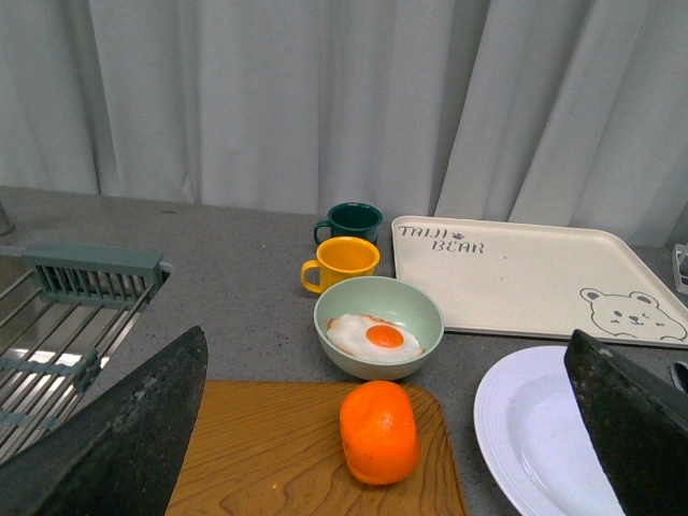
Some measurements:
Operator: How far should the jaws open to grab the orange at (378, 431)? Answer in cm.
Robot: Roughly 5.6 cm.
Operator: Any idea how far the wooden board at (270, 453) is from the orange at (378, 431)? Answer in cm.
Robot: Roughly 10.3 cm.
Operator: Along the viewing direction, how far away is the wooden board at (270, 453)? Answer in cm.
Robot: Roughly 35.2 cm.
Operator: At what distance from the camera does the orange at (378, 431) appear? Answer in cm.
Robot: Roughly 30.7 cm.
